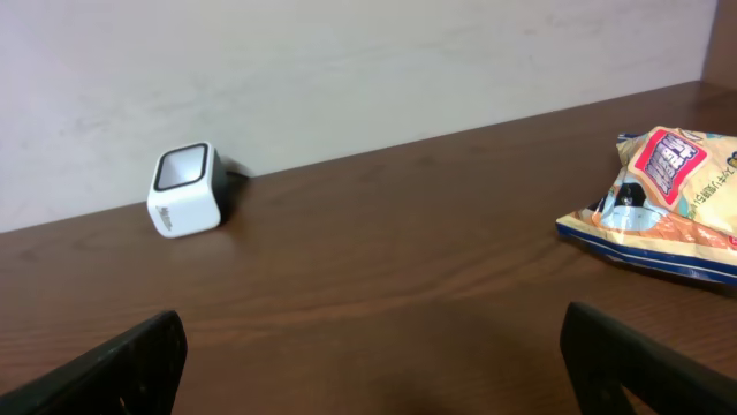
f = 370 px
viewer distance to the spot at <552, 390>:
23.8 cm
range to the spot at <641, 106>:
55.4 cm
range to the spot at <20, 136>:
57.9 cm
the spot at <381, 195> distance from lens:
49.3 cm
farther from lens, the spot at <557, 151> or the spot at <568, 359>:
The spot at <557, 151>
